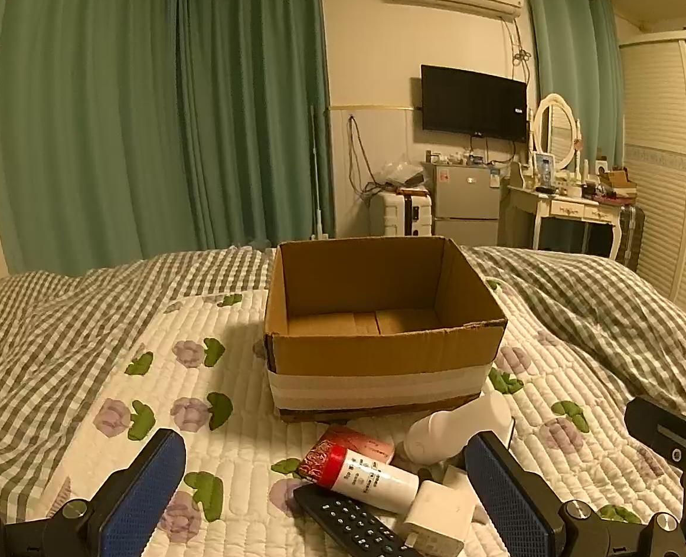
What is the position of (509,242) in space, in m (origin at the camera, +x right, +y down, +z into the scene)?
(1.095, -0.268, 2.227)

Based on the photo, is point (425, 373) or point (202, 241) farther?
point (202, 241)

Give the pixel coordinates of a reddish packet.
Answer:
(358, 442)

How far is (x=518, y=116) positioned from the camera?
2033 mm

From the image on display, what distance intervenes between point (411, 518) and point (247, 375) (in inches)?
9.55

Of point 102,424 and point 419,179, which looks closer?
point 102,424

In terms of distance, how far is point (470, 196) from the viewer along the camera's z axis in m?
1.896

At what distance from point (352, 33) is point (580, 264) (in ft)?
6.906

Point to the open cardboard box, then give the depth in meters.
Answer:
(385, 350), 0.290 meters

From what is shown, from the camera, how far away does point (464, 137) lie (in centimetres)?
212.5

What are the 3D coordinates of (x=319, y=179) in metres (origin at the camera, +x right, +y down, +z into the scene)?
(-0.147, -0.637, 2.270)

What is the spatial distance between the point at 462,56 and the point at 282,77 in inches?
45.37

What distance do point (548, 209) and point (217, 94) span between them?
2.102m

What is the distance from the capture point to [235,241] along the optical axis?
7.625ft

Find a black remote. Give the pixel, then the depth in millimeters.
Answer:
[379, 542], 191 millimeters

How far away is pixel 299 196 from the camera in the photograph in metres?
2.296

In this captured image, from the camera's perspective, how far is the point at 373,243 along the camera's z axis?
443 mm

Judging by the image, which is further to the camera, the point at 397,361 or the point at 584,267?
the point at 584,267

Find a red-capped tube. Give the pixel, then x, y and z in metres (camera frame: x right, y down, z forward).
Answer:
(358,475), at (0.013, 0.142, 0.237)

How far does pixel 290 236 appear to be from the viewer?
7.724 feet

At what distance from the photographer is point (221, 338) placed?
43.8 cm
